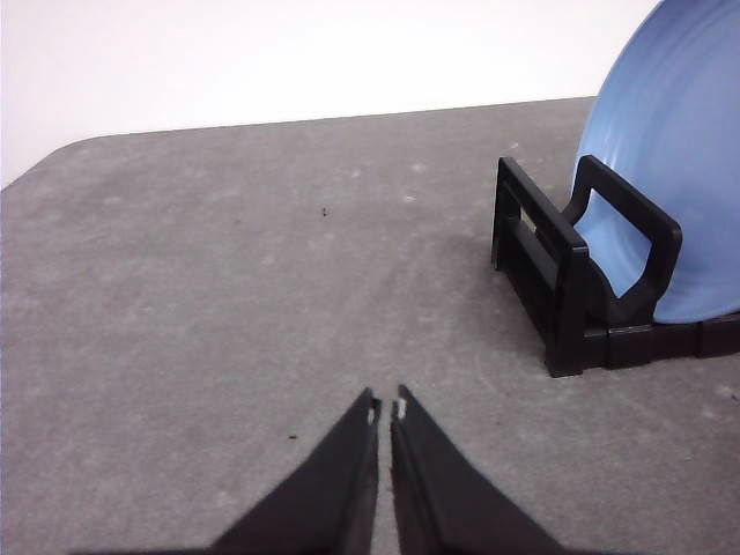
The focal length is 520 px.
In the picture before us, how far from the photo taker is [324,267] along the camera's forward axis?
39.2 centimetres

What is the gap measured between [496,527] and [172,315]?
324mm

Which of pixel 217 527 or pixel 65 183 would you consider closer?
pixel 217 527

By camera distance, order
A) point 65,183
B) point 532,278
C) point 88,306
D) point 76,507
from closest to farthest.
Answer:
point 76,507
point 532,278
point 88,306
point 65,183

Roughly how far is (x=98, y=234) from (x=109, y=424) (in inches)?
9.56

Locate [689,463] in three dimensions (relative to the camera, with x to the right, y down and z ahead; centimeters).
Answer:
(13.5, 8.3, 23.3)

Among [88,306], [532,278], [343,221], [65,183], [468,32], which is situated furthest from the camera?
[468,32]

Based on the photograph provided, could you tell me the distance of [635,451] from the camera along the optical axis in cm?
24.0

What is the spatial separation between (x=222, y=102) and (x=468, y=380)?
55.7 cm

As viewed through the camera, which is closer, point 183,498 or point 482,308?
point 183,498

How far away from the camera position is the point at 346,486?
8.2 cm

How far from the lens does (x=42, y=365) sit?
320 millimetres

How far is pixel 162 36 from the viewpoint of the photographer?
64.4cm

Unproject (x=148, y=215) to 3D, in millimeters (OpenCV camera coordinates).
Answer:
(-219, -56, 489)

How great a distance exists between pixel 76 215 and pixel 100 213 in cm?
2.3

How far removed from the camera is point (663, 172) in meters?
0.327

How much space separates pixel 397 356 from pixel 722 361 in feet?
0.576

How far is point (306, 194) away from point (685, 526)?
15.56 inches

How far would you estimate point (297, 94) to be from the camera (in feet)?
2.258

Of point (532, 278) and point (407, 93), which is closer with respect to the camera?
point (532, 278)

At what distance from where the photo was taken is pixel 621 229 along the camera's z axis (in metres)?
0.344

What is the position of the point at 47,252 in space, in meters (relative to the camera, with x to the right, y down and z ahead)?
(-0.282, -0.020, 0.442)

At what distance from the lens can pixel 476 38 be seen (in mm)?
664
